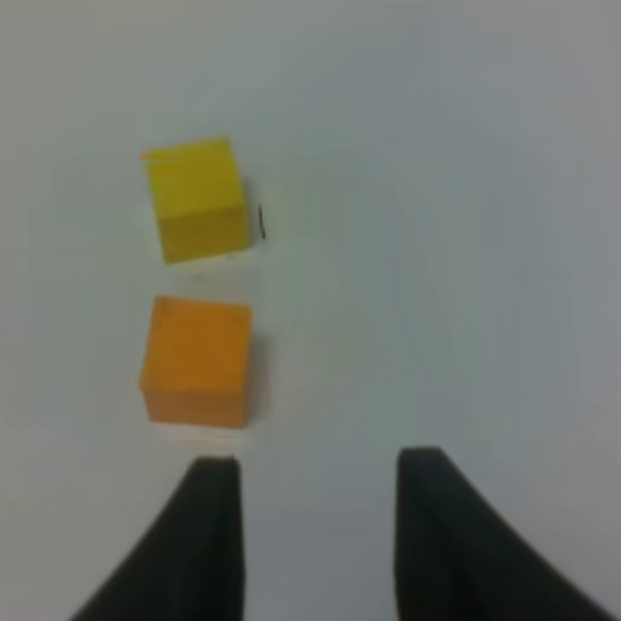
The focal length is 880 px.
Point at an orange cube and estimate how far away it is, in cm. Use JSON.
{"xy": [199, 359], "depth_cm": 35.0}
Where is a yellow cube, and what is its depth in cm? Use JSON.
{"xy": [195, 198], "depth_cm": 39.2}
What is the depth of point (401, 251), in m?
0.426
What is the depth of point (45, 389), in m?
0.378
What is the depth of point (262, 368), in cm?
38.8
